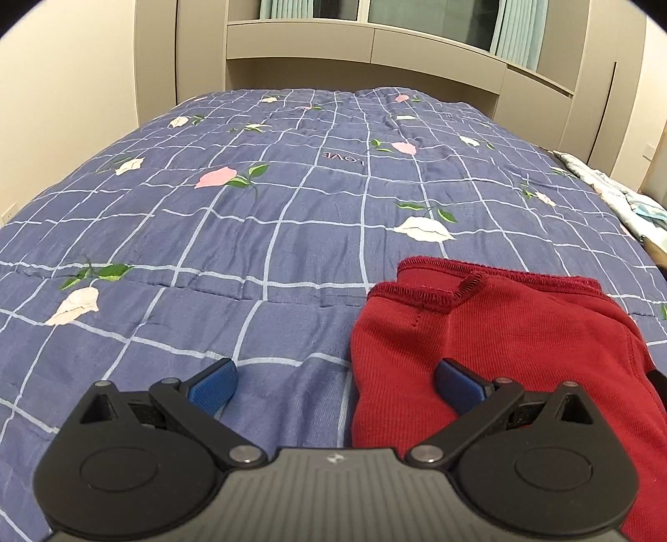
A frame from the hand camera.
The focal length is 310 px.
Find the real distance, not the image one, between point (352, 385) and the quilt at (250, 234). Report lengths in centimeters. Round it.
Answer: 14 cm
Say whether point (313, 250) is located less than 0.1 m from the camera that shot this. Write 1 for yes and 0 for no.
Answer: 0
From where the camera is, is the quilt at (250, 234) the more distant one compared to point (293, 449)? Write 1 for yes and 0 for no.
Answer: 1
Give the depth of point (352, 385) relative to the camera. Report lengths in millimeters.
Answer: 141 mm
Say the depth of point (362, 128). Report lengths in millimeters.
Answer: 514 mm
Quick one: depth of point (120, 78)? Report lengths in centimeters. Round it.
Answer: 98 cm
